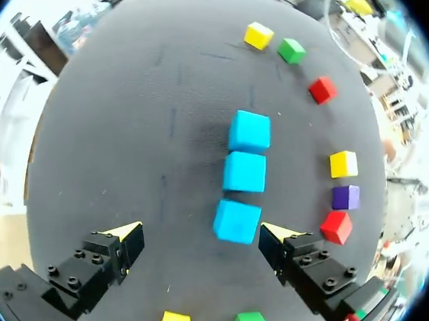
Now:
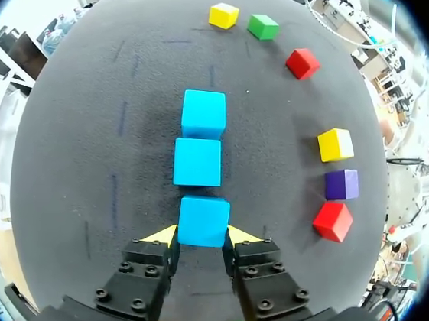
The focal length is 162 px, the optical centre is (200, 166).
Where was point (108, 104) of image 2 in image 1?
[155, 109]
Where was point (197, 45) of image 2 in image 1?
[236, 63]
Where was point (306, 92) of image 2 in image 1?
[324, 116]
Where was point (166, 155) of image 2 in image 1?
[211, 163]
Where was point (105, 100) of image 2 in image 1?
[151, 104]
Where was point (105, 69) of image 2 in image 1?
[148, 72]
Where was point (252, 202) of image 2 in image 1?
[277, 206]
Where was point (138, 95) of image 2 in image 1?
[185, 105]
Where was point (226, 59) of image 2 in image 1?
[261, 81]
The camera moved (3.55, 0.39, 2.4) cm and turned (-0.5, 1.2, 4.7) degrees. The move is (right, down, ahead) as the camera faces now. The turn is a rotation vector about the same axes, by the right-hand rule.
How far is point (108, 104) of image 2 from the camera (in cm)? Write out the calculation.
Match in image 1: (155, 109)
Lens distortion: too large to triangulate
Estimated depth: about 13.4 cm
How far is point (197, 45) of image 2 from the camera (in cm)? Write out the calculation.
Match in image 1: (236, 63)
Lens distortion: too large to triangulate
Estimated depth: about 15.3 cm
